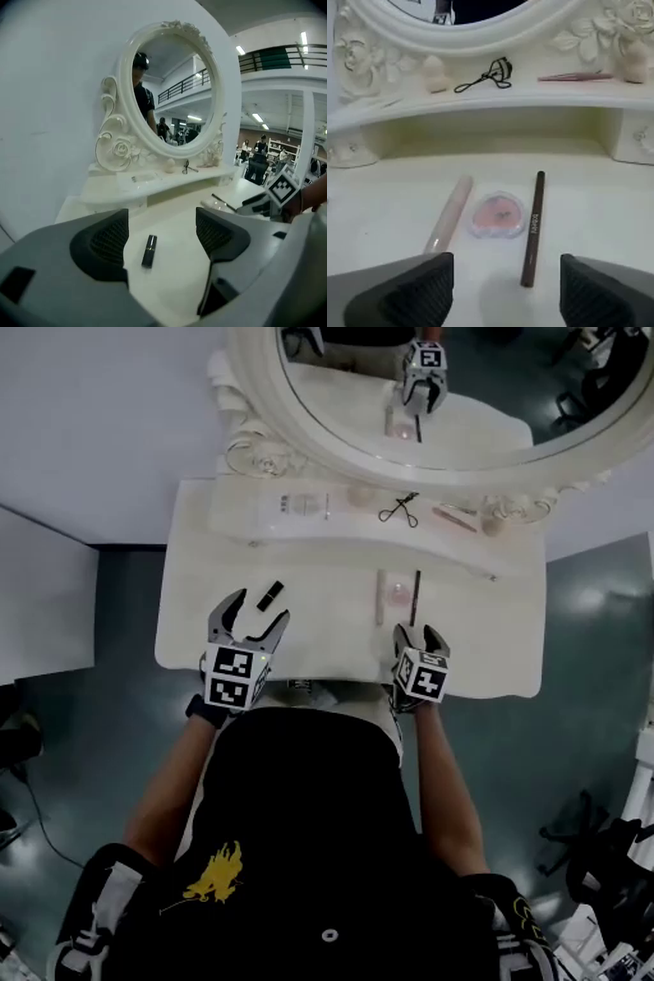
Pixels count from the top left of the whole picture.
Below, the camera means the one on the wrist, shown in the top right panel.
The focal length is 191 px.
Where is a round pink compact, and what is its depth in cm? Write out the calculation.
Location: (498, 213)
Opposite edges: (472, 214), (524, 216)
Apparent size = √((524 - 472)² + (216 - 214)²) = 52 px
True size ≈ 4.9 cm
Distance = focal length · true size / apparent size = 191 · 4.9 / 52 = 18.0 cm
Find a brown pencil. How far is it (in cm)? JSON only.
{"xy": [534, 228], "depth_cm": 15.6}
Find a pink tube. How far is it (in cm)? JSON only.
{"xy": [448, 213], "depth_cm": 17.9}
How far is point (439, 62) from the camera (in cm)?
27.5
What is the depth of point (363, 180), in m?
0.265
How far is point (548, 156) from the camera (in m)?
0.260
